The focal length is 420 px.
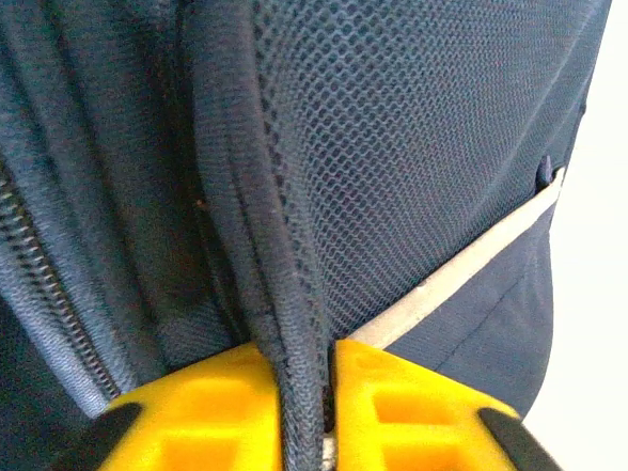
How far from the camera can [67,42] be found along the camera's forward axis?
5.7 cm

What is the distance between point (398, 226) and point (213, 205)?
0.05 m

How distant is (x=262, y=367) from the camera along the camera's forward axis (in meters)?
0.08

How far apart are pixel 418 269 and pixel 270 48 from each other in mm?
74

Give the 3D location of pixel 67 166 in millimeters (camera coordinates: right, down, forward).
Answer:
(-37, -10, 61)

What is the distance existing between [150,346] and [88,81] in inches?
1.86

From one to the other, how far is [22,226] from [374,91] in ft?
0.21

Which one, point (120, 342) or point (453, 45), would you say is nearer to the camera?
point (120, 342)

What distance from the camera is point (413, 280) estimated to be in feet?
0.38

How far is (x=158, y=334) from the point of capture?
79 mm

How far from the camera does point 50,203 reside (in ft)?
0.20

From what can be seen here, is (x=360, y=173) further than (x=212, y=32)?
Yes

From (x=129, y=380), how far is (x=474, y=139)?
10.5 cm

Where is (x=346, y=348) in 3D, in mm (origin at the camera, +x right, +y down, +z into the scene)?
(6, 23, 84)

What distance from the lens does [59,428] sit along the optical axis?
0.08m

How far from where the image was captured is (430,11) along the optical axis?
8.5 cm

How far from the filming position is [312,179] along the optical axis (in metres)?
0.08

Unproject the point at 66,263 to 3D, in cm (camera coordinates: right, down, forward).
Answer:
(-4.0, 0.4, 6.6)

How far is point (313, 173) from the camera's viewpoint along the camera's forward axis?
79mm
